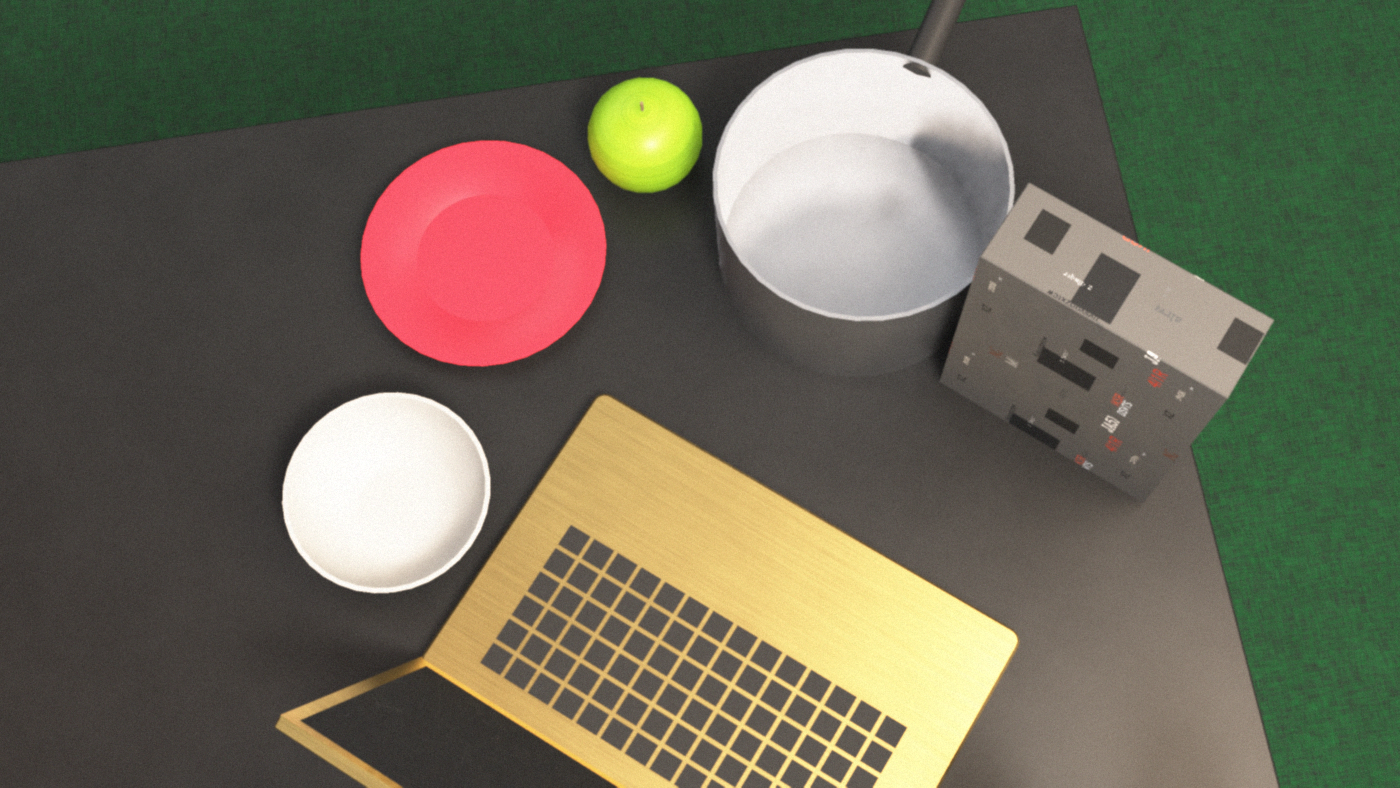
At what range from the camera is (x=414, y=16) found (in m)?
2.250

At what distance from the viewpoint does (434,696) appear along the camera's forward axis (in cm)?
111.8

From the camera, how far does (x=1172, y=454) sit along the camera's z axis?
1.113 meters

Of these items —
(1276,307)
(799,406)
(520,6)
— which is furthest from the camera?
(520,6)

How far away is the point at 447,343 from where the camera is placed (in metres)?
1.246

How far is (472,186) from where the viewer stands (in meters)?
1.292

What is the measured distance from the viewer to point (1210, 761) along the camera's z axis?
45.36 inches

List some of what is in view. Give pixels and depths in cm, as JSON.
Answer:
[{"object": "laptop", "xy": [671, 644], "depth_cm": 117.2}, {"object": "plate", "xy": [483, 253], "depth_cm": 127.8}]

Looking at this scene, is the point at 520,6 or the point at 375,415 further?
the point at 520,6

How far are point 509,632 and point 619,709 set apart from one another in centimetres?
9.0

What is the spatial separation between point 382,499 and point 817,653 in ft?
1.042

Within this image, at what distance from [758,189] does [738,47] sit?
979 millimetres

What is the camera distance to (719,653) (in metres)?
1.170

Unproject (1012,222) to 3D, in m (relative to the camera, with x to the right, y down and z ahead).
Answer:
(0.185, -0.101, 1.041)

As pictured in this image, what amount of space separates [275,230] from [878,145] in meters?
0.448

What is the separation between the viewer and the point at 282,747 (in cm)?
116.7

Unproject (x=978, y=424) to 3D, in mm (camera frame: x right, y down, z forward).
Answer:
(195, 21, 1232)
